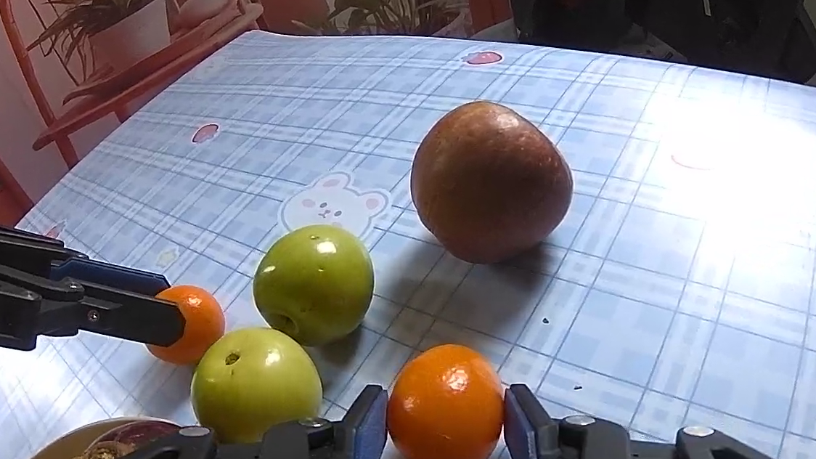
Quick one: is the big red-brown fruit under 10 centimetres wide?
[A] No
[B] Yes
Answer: B
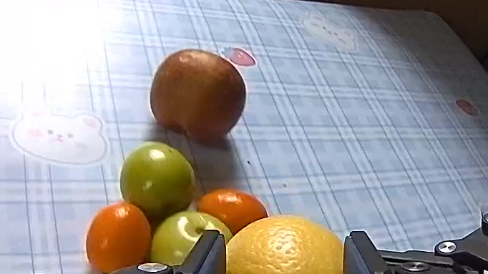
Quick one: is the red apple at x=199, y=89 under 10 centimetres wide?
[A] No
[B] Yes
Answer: B
